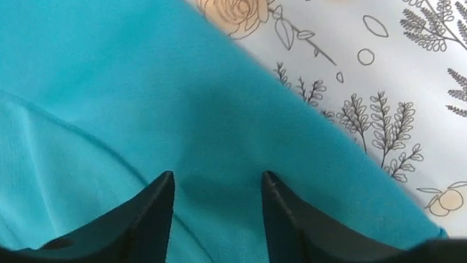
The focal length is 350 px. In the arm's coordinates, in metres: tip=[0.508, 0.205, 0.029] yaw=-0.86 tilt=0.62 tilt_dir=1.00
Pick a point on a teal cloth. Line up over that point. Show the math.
Teal cloth: at (84, 84)
Spot straight below the gripper: (218, 175)
Gap right in the image ≈ -0.060 m
Gap up in the image ≈ 0.038 m
Image right, in the arm's axes = (cos(yaw), sin(yaw)) = (cos(-0.86), sin(-0.86)) = (0.652, -0.758)
Image up, in the arm's axes = (-sin(yaw), cos(yaw)) = (0.758, 0.652)
Move = gap right · image right + gap up · image up = -0.060 · (0.652, -0.758) + 0.038 · (0.758, 0.652) = (-0.010, 0.070) m
Target = tip + move = (0.508, 0.205) + (-0.010, 0.070) = (0.498, 0.275) m
Length of the move = √((-0.010)² + 0.070²) = 0.071 m
Already lined up (within 0.02 m)? 0.071 ≥ 0.02, so no
